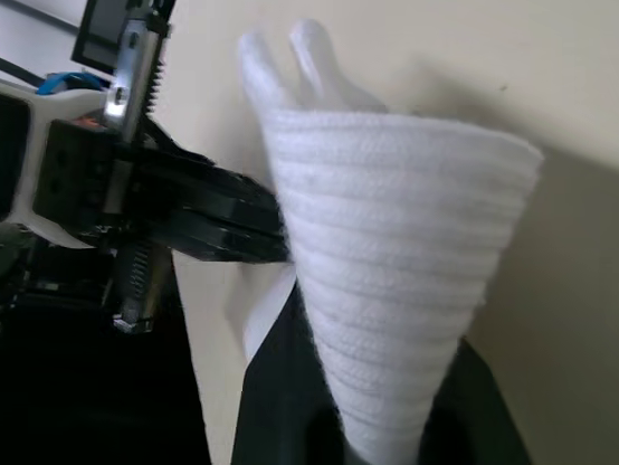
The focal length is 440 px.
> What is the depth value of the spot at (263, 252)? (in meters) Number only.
0.142
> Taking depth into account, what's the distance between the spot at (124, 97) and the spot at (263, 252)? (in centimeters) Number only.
7.4
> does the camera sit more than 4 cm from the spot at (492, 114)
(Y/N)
Y
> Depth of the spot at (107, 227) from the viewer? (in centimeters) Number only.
15.9
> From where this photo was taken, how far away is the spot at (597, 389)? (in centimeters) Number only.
7.8
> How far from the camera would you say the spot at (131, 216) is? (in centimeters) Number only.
16.6
